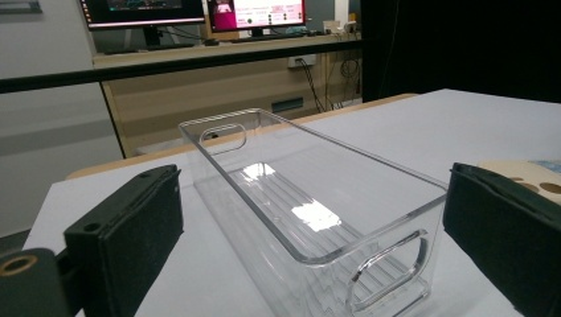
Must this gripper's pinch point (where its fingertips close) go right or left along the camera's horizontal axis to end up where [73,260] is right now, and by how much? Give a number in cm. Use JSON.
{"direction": "left", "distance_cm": 5.2}

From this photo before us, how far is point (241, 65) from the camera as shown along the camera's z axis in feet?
4.943

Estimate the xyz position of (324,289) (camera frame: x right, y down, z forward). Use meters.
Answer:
(0.020, 0.059, 0.129)

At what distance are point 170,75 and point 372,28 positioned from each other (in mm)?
1064

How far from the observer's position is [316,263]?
0.116 meters

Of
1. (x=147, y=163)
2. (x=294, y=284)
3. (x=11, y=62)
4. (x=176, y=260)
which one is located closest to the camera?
(x=294, y=284)

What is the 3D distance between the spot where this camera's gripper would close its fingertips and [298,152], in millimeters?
175

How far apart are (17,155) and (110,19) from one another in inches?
32.15

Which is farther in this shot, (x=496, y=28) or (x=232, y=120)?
(x=496, y=28)

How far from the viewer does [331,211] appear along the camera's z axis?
10.46 inches

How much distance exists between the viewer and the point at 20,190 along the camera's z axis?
47.19 inches

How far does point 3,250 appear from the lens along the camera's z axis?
1.202m

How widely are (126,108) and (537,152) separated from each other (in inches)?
56.56

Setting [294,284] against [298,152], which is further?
[298,152]

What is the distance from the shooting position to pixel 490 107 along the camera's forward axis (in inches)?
20.92

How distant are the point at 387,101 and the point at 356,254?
2.184ft

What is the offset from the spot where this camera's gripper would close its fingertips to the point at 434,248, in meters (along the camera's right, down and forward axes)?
(0.077, 0.044, 0.047)

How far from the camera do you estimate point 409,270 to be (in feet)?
0.528

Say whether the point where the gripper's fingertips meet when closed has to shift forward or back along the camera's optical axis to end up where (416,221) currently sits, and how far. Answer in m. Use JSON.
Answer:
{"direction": "forward", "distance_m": 0.026}

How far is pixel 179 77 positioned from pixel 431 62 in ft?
4.363

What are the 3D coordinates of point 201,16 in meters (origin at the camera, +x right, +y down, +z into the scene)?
(-0.472, -0.841, 1.690)

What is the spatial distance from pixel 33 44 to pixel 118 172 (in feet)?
3.567

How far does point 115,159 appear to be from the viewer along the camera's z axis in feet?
4.372

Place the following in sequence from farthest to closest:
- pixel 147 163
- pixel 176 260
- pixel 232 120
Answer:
pixel 147 163 → pixel 232 120 → pixel 176 260

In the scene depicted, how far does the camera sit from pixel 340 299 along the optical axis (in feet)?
0.444

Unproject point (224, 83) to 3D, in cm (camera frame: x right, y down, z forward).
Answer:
(-29.9, -39.0, 150.2)
